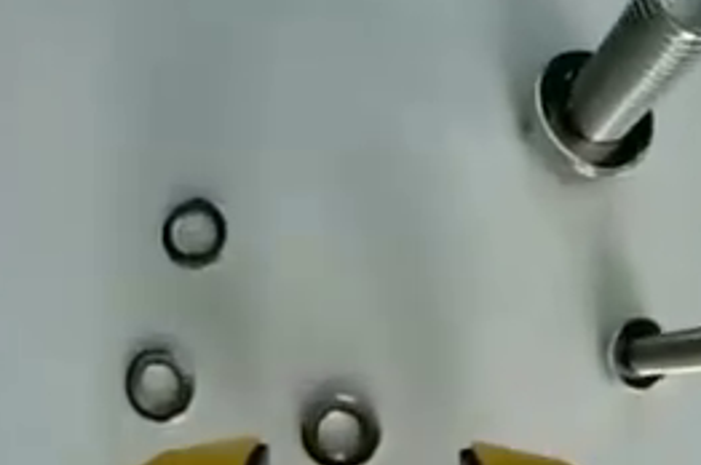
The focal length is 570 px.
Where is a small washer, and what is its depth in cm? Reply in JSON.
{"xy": [196, 231], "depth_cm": 15.1}
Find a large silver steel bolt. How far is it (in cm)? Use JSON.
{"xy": [595, 100], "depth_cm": 12.5}
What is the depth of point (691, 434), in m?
0.129
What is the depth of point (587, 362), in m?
0.137
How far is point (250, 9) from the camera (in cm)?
17.3
